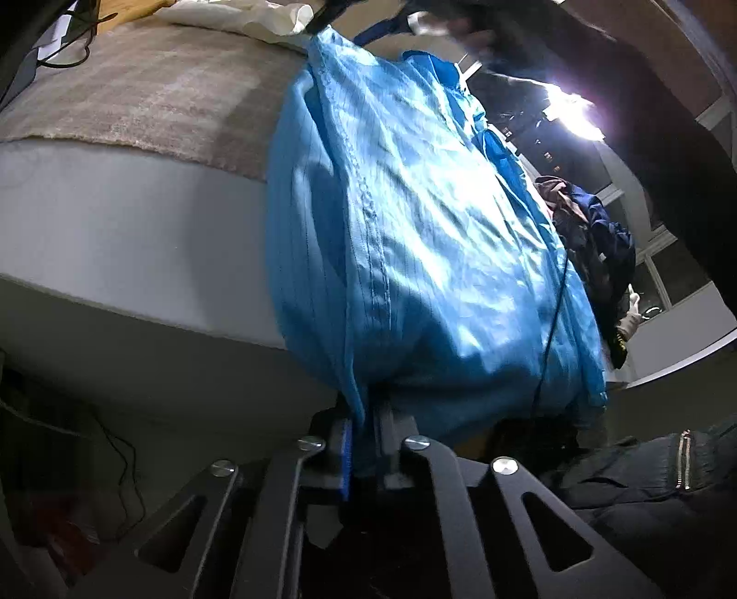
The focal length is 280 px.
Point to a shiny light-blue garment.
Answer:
[415,231]

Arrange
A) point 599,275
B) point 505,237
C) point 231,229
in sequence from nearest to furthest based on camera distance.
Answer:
1. point 231,229
2. point 505,237
3. point 599,275

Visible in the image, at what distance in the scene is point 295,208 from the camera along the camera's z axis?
98mm

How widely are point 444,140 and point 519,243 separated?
0.427 feet

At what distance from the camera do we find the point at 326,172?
0.345 ft

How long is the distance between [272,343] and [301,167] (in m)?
0.07

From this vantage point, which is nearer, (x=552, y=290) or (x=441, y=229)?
(x=441, y=229)

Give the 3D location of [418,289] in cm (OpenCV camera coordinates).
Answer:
(2.0, -0.8, 10.6)

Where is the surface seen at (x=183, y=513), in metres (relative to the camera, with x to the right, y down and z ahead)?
(-0.043, 0.048, 0.043)

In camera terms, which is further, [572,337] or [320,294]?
[572,337]

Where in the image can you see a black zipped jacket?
(645, 484)

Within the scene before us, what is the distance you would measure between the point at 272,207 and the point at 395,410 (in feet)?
0.29

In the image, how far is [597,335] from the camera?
28.8 centimetres

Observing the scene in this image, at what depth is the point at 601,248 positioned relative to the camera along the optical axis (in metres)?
0.42

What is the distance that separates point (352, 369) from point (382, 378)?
1.8 centimetres

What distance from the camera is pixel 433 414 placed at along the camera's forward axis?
12.6cm

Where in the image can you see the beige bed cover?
(138,92)

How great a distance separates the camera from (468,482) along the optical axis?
6.2cm

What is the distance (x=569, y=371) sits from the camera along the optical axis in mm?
217

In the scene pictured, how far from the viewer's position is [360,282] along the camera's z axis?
0.305ft
